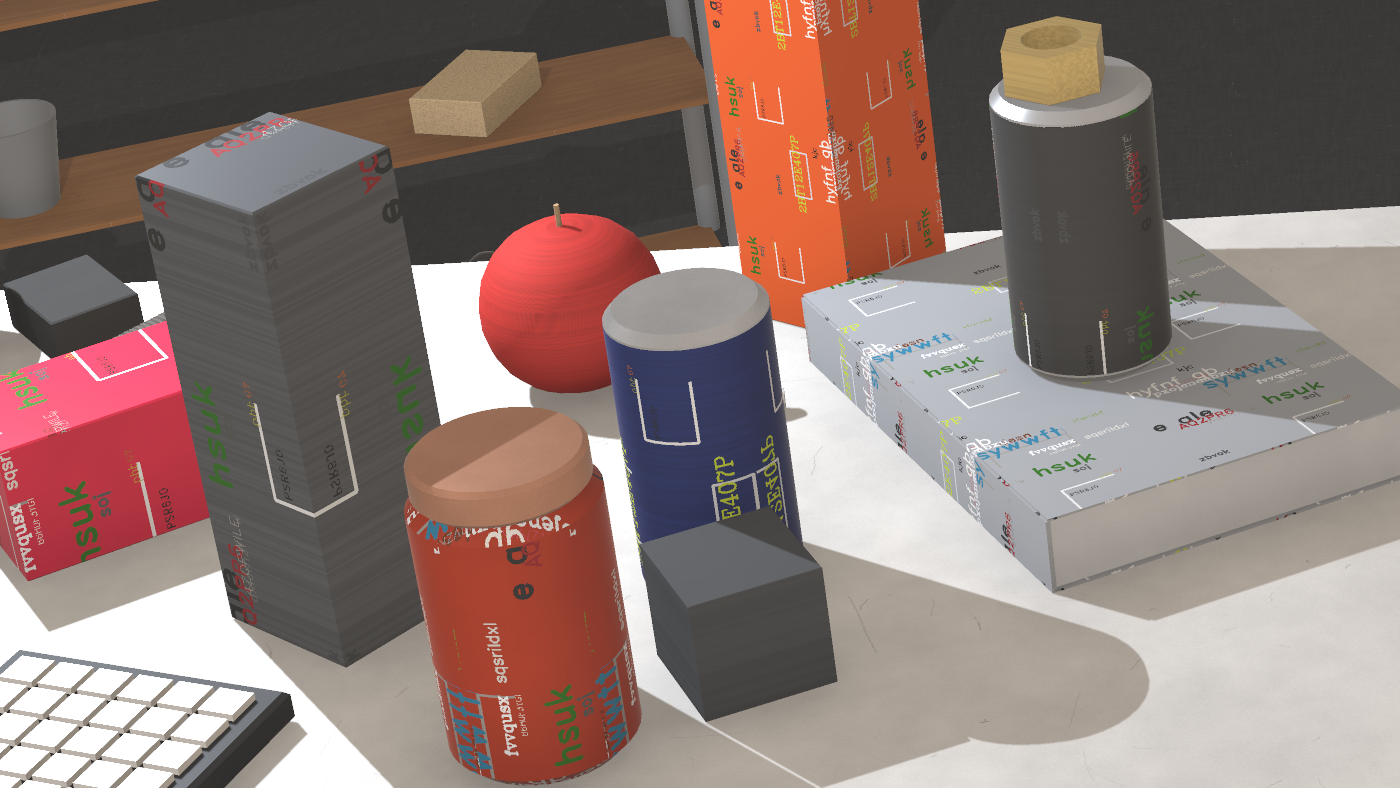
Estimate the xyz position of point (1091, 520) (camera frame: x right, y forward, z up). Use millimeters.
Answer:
(153, 1426, -49)

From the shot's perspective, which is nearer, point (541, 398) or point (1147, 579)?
point (1147, 579)

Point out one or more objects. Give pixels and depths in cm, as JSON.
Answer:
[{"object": "can", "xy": [699, 401], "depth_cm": 140.8}]

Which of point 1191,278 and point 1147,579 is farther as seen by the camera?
point 1191,278

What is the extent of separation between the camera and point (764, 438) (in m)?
1.428

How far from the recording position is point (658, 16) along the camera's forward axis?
148.44 inches

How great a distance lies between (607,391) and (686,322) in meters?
0.232

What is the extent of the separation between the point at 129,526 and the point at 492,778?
279 mm

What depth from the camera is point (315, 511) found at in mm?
1418

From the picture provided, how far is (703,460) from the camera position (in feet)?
4.659

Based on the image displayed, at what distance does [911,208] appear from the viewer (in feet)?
5.433

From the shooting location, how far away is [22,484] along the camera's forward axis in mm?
1531

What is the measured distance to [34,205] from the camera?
302.9 centimetres

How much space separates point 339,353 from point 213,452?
8.1 cm

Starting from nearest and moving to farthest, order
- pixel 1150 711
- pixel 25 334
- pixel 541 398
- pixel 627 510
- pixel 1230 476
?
1. pixel 1150 711
2. pixel 1230 476
3. pixel 627 510
4. pixel 541 398
5. pixel 25 334

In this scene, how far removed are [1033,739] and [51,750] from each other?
1.227 feet

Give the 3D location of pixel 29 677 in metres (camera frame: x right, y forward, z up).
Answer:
(-0.265, 1.443, -0.112)

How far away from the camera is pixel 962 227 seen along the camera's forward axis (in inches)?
126.81
